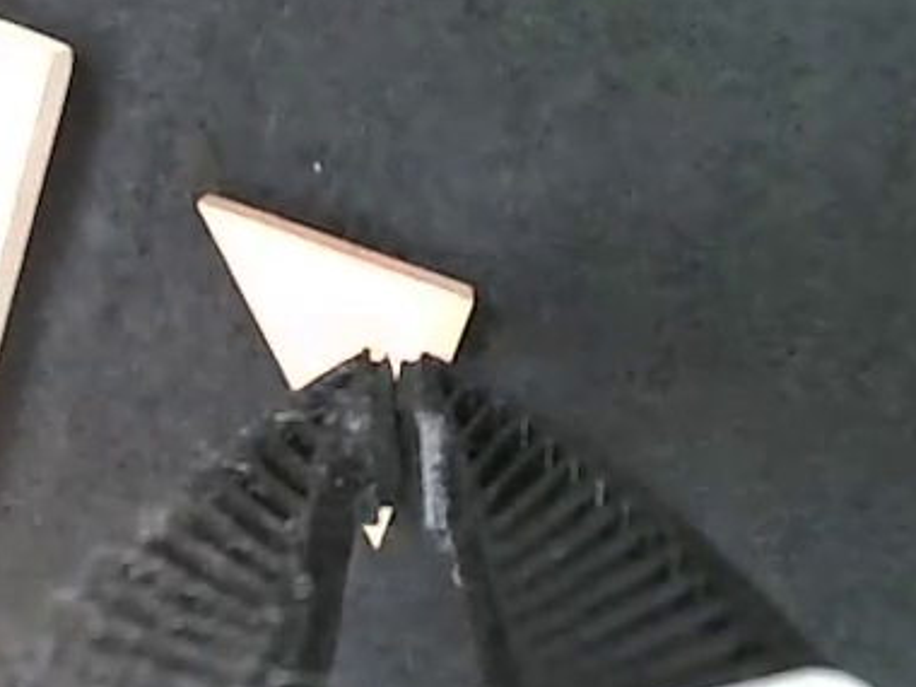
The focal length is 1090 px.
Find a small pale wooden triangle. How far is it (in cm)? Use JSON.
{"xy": [331, 283], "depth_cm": 13.3}
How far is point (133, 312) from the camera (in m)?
0.137
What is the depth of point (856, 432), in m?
0.145
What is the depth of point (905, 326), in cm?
14.2
